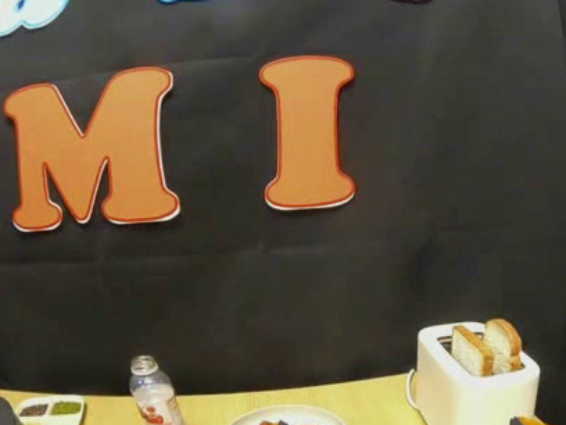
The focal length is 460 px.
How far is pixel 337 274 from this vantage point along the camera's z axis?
0.83 meters

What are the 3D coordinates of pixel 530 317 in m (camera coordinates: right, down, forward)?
(0.543, 0.268, 0.850)

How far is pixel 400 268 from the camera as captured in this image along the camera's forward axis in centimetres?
83.0

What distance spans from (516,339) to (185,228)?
0.59m

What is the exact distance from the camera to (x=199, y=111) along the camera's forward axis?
0.77m

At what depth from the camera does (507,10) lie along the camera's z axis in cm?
77.4

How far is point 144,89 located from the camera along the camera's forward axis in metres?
0.76

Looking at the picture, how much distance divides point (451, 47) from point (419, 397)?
74.0cm

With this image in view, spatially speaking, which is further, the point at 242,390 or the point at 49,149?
the point at 242,390

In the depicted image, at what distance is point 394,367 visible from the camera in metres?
0.86

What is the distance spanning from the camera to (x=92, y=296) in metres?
0.82

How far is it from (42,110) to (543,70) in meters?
1.03

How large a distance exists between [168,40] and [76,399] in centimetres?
80.6

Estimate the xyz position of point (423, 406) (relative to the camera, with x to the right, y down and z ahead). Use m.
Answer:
(0.199, 0.334, 0.587)

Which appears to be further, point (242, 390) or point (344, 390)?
point (242, 390)

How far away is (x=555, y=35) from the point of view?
778 millimetres

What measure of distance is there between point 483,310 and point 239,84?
713 millimetres

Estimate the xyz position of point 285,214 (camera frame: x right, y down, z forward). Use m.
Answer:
(0.003, 0.004, 0.809)

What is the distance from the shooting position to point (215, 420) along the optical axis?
701 millimetres

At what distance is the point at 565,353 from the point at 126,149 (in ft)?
3.40
